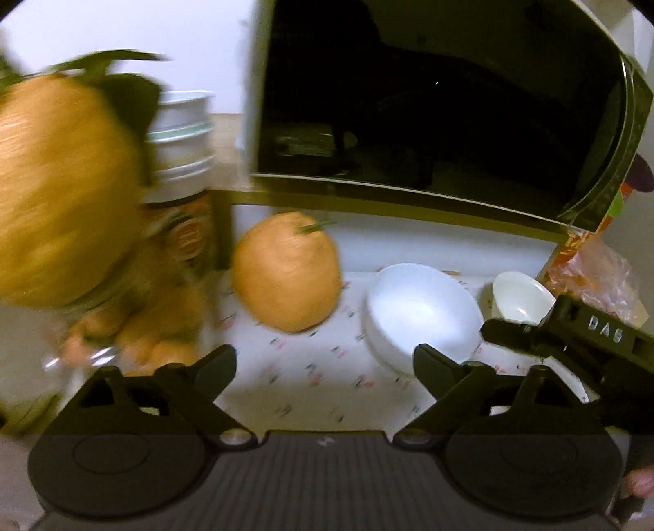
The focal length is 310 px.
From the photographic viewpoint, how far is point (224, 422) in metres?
0.064

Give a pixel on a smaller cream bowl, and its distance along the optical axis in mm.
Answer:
[519, 297], 315 mm

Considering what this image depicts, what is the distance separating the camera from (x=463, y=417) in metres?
0.064

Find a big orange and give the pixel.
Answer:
(61, 184)

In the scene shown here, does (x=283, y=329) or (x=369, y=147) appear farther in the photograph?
(x=283, y=329)

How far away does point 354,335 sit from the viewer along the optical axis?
0.875 ft

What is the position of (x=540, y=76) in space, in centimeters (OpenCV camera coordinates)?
(17.3, -16.1, 15.6)

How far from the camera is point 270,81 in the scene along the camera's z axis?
165 millimetres

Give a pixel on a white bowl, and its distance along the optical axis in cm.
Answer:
(425, 310), 27.8 cm

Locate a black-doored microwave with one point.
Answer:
(429,102)

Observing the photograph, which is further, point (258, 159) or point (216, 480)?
point (258, 159)

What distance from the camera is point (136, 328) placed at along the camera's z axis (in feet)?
0.555

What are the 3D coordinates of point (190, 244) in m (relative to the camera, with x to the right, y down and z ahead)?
(-0.109, -0.026, 0.228)

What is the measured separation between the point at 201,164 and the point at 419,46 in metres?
0.176

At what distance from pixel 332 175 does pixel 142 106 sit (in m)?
0.147

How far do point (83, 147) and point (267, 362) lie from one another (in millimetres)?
198

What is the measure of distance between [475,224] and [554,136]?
0.150 meters

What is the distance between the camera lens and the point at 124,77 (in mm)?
88

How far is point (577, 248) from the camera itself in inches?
18.54

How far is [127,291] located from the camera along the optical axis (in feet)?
0.446

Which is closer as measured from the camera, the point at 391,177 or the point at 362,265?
the point at 391,177
